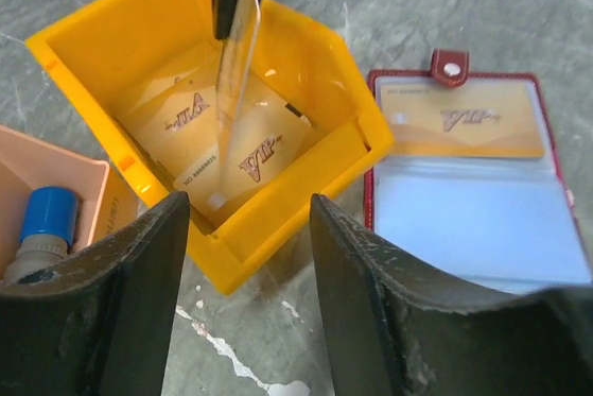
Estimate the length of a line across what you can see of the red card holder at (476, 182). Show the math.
Real size ≈ 11.0 cm
Edges: (364, 207), (556, 153)
Apparent size = √((556 − 364)² + (207 − 153)²) = 199 px
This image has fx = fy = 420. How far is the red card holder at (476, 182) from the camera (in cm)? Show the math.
Distance = focal length × real size / apparent size = 420 × 11.0 / 199 = 23.2 cm
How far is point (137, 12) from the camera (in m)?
0.267
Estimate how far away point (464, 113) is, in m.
0.247
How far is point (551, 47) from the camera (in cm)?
28.0
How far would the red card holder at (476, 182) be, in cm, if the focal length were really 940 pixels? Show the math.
Distance = focal length × real size / apparent size = 940 × 11.0 / 199 = 52.0 cm
